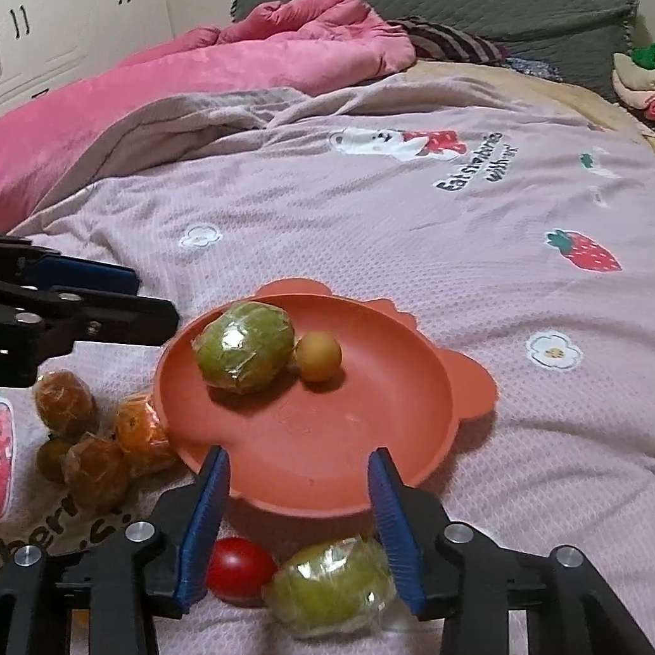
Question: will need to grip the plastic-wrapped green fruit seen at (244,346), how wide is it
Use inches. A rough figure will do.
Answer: About 2 in

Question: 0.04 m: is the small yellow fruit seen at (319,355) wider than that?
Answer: No

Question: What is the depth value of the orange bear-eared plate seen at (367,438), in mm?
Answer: About 182 mm

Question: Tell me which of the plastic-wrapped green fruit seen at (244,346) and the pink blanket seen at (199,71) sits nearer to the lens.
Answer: The plastic-wrapped green fruit

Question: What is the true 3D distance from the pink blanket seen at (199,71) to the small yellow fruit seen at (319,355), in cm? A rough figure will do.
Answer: About 54 cm

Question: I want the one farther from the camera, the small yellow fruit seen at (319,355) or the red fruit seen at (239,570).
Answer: The small yellow fruit

